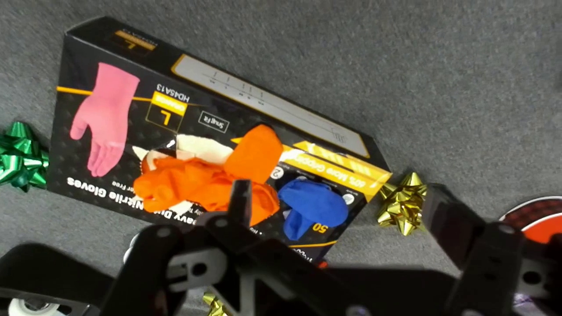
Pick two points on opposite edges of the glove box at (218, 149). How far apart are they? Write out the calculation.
Actual size ≈ 23.6 cm
Opposite edges: (56, 96), (370, 199)
Size in the image = √((370 − 56)² + (199 − 96)²) = 330 px
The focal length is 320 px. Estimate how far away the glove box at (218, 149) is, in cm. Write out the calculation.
Depth = focal length × actual size / size in the image = 320 × 23.6 / 330 = 22.9 cm
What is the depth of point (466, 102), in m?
0.28
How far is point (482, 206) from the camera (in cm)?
34.3
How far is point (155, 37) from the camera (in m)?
0.25
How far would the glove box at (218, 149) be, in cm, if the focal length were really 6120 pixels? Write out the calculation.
Depth = focal length × actual size / size in the image = 6120 × 23.6 / 330 = 437.7 cm
